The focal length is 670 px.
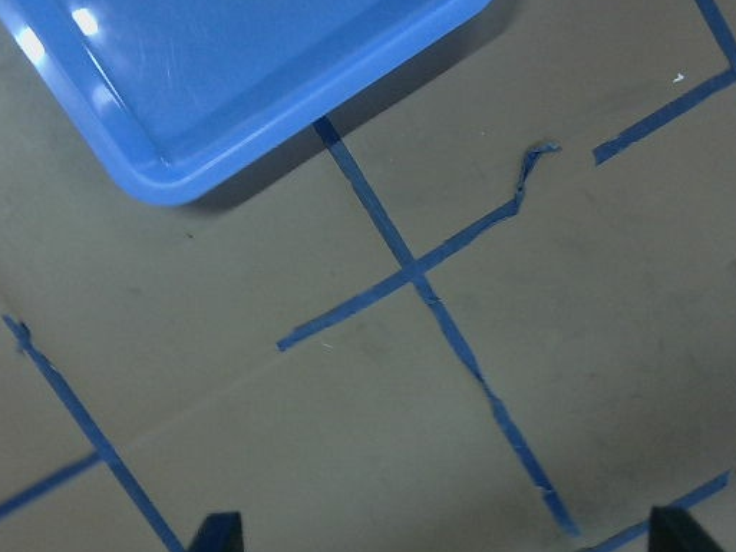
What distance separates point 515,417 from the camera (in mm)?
445

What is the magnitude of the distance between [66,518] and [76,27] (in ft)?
1.058

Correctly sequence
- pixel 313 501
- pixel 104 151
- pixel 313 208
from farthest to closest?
1. pixel 313 501
2. pixel 313 208
3. pixel 104 151

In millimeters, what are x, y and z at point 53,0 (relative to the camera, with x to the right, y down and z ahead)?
(-191, -167, 414)

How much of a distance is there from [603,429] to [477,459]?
0.288ft

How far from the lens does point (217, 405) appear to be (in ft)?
1.470

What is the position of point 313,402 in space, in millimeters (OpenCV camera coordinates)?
(-36, 84, 446)

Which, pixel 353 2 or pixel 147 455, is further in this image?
pixel 147 455

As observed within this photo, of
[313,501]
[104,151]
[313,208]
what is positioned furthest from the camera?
[313,501]

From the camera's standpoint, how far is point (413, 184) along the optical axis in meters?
0.424

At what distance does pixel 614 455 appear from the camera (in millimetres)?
447

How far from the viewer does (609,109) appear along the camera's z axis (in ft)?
1.359

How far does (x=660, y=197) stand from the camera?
0.421 m

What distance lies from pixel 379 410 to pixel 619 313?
0.561 ft

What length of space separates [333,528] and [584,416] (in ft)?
0.616

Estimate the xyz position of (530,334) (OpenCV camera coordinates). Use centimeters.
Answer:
(10.7, 3.9, 43.6)

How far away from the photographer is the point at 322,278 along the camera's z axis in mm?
434

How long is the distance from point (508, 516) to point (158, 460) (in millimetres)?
242

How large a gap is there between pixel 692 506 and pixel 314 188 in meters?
0.337

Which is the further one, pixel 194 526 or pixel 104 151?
pixel 194 526

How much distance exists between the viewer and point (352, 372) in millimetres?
443

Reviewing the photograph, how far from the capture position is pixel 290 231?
1.412ft
